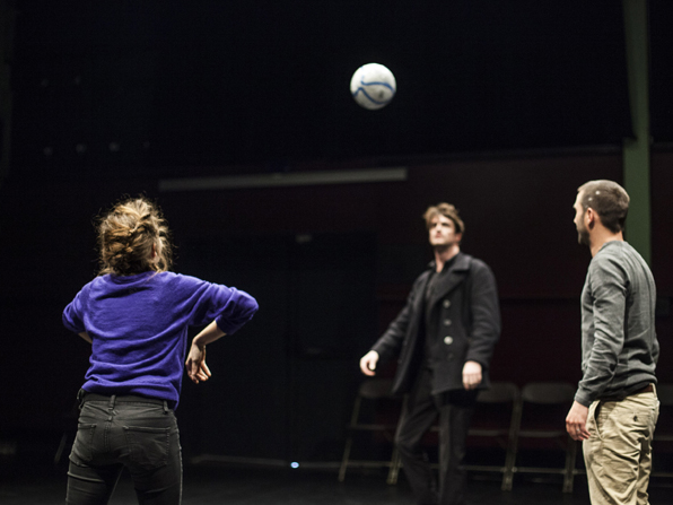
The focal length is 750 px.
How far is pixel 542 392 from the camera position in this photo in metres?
6.74

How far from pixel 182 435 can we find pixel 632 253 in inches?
232

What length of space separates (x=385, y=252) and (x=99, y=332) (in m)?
5.06

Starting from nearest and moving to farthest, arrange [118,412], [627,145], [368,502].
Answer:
[118,412]
[368,502]
[627,145]

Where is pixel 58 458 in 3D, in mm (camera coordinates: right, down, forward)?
(-2785, 2057, 7537)

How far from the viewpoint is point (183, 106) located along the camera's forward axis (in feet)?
25.6

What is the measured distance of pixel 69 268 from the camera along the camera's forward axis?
27.6 feet

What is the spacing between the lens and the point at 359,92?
6521 millimetres

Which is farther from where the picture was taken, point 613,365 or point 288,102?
point 288,102

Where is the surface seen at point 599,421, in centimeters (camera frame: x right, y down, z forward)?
(98, 63, 278)

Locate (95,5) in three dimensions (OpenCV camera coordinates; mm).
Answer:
(-2757, -2830, 8607)

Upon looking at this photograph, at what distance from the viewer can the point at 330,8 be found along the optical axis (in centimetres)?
744

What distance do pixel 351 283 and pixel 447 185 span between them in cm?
137

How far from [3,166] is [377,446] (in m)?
5.37

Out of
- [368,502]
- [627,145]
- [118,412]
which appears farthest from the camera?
[627,145]

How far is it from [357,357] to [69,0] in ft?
17.4

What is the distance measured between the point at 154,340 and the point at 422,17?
18.2 feet

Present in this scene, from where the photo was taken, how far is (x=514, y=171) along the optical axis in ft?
23.7

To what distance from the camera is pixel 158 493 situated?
96.3 inches

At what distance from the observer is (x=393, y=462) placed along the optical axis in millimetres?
6569

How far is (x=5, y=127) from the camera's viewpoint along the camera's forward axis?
8795 millimetres

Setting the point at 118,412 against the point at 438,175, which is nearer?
the point at 118,412

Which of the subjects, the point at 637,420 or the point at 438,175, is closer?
the point at 637,420
